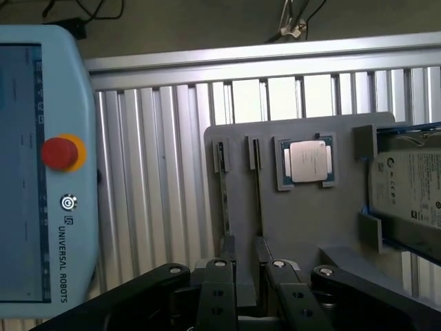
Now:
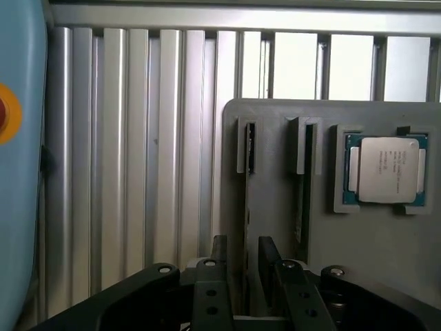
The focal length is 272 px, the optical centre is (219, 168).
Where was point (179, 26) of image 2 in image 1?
[171, 83]
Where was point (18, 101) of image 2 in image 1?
[83, 143]
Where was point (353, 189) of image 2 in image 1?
[289, 175]
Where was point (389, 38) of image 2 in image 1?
[304, 77]
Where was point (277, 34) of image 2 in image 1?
[233, 82]
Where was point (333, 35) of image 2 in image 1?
[268, 79]
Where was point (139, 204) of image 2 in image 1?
[157, 198]
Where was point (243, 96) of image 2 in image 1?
[216, 123]
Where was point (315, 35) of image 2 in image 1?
[257, 80]
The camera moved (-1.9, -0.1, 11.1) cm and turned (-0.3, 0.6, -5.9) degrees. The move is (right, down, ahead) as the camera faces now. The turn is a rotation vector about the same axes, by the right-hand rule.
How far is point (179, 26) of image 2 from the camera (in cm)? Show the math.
In image 1: (171, 83)
Lens distortion: small
With the camera's turn undone = (171, 83) rotated by (0.3, -0.6, 5.9) degrees = (177, 77)
Parallax in y = 77 - 26 = 51 px
Pixels from centre = 77 - 168 = -91 px
Depth = (focal length * move down - pixels from centre * move ahead) / parallax = (272 * (-0.1) - (-91) * 11.1) / 51 = (-27.2 - (-1010.1)) / 51 = 982.9 / 51 = 19.3 cm
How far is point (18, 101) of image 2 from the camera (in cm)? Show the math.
In image 1: (83, 143)
Lens distortion: small
With the camera's turn undone = (83, 143) rotated by (0.3, -0.6, 5.9) degrees = (83, 127)
Parallax in x = 83 - 18 = 65 px
Pixels from centre = 83 - 219 = -136 px
Depth = (focal length * move right - pixels from centre * move ahead) / parallax = (272 * (-1.9) - (-136) * 11.1) / 65 = (-516.8 - (-1509.6)) / 65 = 992.8 / 65 = 15.3 cm
